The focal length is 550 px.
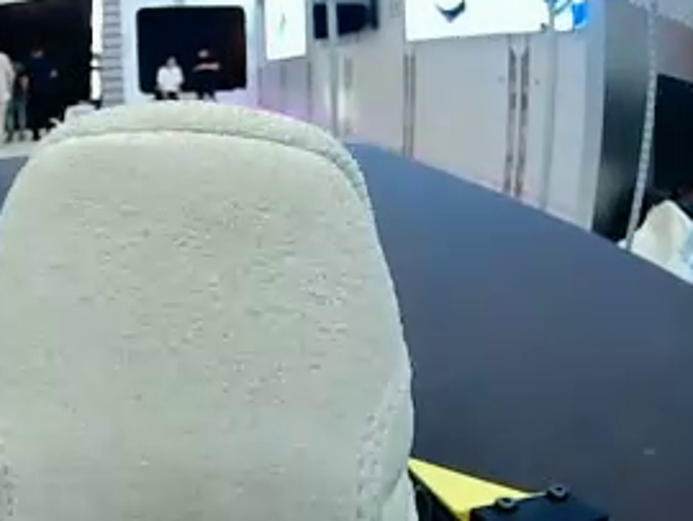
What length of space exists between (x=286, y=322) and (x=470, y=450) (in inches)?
5.95

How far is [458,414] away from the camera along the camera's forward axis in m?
0.219

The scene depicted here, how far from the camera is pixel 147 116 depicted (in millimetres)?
77

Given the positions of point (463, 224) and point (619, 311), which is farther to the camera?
point (463, 224)

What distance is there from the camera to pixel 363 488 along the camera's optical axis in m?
0.067

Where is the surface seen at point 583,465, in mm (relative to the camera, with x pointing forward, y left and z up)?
(187, -97, -76)

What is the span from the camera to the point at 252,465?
0.064 m

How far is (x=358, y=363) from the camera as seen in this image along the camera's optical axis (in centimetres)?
7.3

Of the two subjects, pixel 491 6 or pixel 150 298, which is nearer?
pixel 150 298

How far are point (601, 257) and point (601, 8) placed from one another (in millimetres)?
1628

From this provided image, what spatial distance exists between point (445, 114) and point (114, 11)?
418.8 cm

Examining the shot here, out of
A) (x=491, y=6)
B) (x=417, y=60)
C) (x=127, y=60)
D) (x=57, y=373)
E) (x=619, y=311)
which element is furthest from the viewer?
(x=127, y=60)

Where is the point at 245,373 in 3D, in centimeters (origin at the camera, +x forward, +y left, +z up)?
(6.8, 1.3, -1.5)

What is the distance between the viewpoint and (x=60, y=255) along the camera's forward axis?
6.7 centimetres

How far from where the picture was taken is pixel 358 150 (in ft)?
3.101

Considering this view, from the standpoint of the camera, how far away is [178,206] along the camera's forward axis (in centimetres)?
7.2

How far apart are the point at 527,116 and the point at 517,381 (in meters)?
3.727

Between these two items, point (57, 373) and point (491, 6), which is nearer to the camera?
point (57, 373)

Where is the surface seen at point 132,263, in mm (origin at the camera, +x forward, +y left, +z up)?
(68, 28, 0)

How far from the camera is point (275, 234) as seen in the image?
7.5cm

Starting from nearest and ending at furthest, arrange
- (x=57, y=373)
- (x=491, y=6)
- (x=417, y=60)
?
1. (x=57, y=373)
2. (x=491, y=6)
3. (x=417, y=60)

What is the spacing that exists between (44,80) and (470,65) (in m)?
4.749
